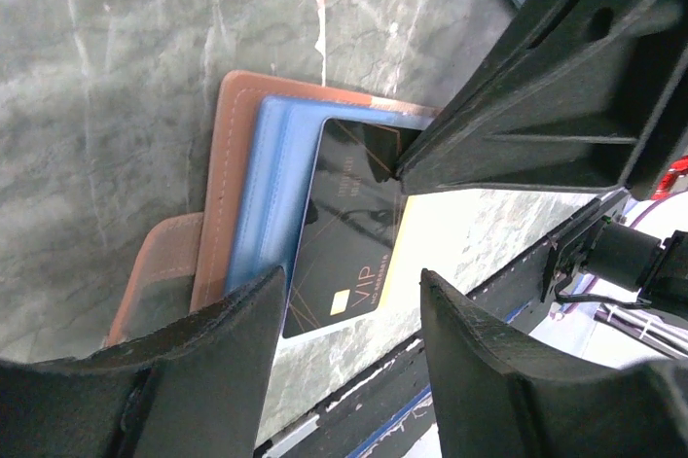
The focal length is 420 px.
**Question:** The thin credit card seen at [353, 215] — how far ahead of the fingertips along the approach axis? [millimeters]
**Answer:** 22 mm

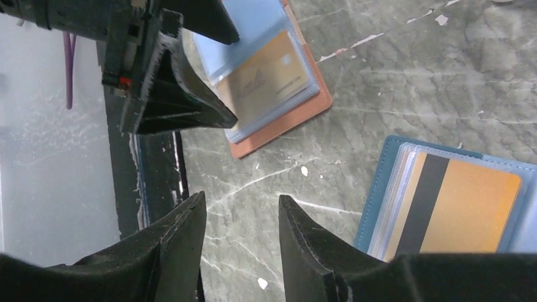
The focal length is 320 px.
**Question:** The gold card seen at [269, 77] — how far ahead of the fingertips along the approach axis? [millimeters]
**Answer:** 149 mm

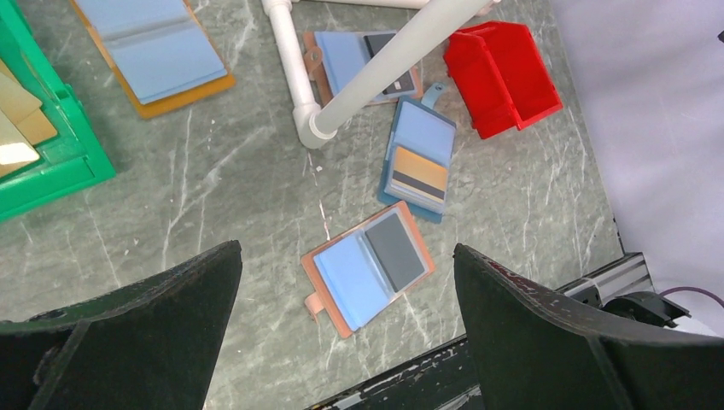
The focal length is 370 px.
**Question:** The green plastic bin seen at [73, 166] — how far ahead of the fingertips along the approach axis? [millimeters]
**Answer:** 130 mm

